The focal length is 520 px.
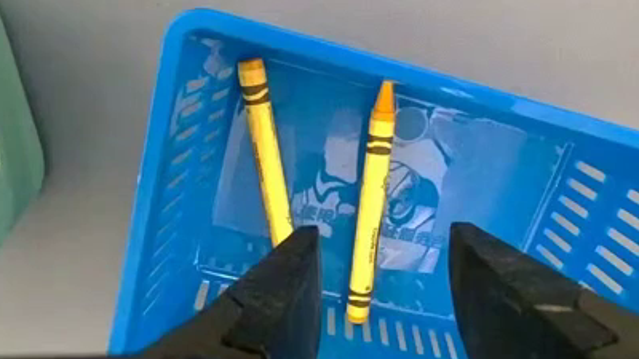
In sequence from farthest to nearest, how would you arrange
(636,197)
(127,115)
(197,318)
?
(127,115), (636,197), (197,318)

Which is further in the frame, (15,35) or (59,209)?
(59,209)

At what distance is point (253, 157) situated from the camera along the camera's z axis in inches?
7.29

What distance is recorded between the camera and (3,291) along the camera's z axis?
0.201 metres

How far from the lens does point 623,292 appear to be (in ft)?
0.514

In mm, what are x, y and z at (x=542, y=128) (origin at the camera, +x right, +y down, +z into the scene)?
(79, -18, 180)

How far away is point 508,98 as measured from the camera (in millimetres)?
124

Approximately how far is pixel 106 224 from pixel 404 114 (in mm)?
116

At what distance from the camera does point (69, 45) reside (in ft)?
0.562

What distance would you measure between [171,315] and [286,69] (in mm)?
90

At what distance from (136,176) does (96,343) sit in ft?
0.244

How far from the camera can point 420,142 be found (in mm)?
185

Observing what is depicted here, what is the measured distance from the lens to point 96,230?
19.4 cm

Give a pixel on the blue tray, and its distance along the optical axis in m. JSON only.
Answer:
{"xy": [465, 98], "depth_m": 0.123}

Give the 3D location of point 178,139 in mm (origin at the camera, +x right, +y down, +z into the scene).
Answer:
(-36, -10, 135)

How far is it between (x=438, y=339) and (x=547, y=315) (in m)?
0.144

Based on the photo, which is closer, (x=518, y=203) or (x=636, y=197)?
(x=636, y=197)

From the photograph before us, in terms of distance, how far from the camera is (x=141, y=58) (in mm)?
173
